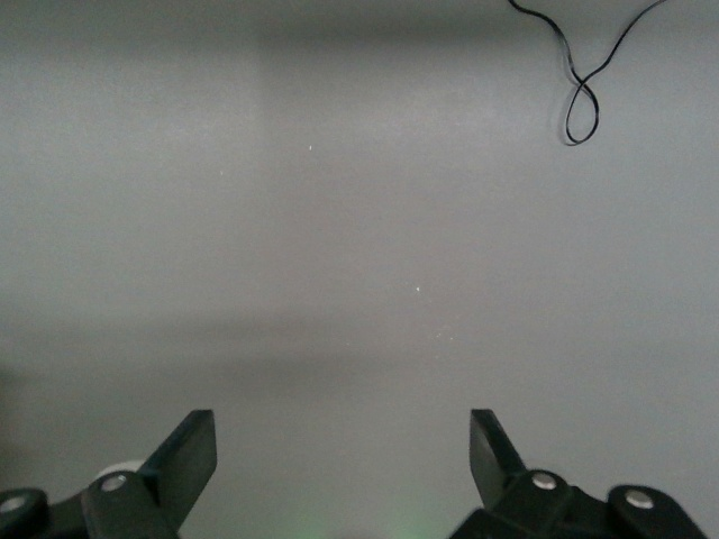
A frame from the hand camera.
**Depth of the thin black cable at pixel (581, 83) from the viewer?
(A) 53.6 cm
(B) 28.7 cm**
(A) 53.6 cm

